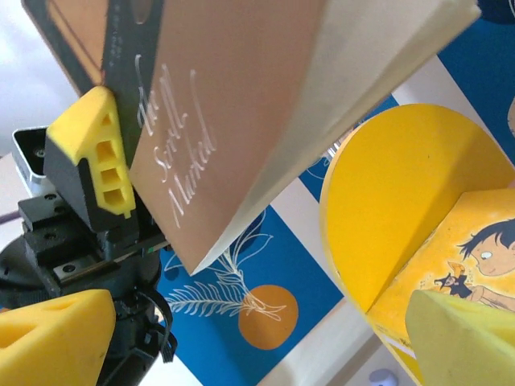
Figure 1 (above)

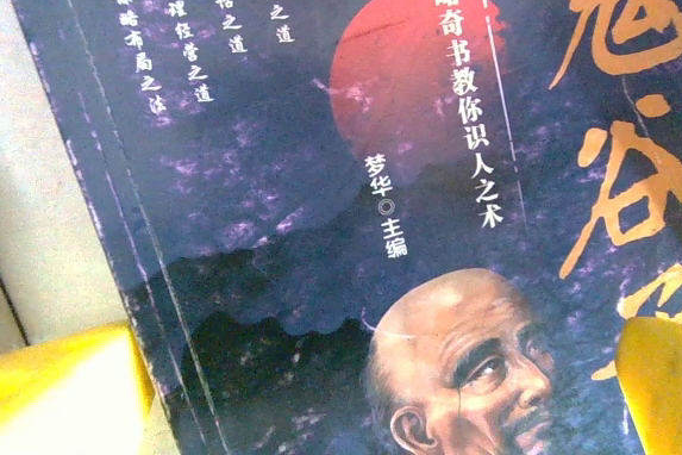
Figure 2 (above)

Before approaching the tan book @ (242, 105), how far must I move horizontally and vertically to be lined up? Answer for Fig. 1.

Left by 0.006 meters / up by 0.053 meters

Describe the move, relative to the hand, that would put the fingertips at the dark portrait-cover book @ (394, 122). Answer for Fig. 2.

Right by 0.001 meters / up by 0.041 meters / forward by 0.014 meters

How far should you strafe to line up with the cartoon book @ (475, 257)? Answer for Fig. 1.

Right by 0.148 meters

